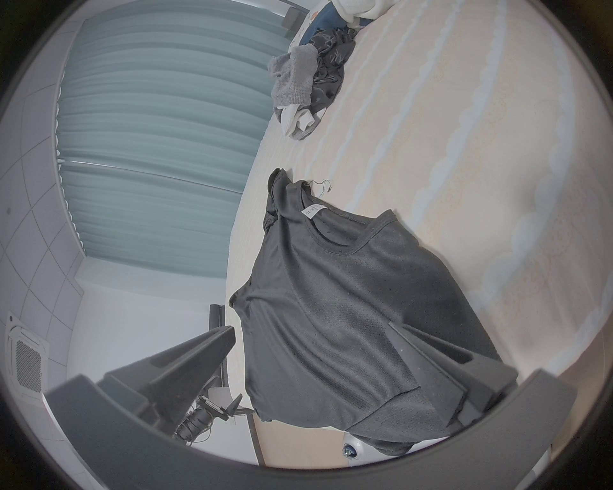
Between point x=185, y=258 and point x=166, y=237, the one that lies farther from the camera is point x=185, y=258.
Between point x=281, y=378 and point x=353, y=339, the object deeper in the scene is point x=281, y=378.
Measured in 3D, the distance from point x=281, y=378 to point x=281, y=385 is 0.018 m.
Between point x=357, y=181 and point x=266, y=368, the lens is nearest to point x=357, y=181.
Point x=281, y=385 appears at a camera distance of 0.253 m.
